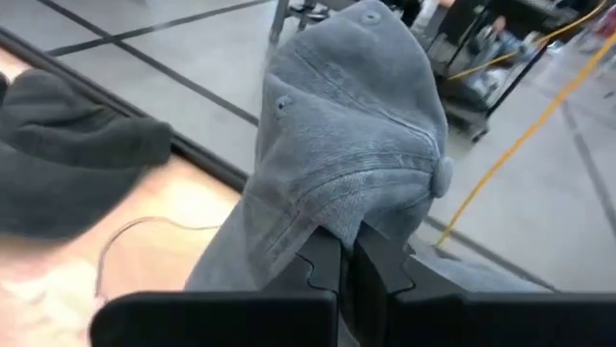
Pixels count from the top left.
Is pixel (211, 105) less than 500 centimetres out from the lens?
Yes.

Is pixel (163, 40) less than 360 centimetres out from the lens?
Yes.

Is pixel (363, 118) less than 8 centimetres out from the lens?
No.

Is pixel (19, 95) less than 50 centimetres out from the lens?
Yes.

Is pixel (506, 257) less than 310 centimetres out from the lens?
Yes.

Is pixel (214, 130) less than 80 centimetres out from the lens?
No.

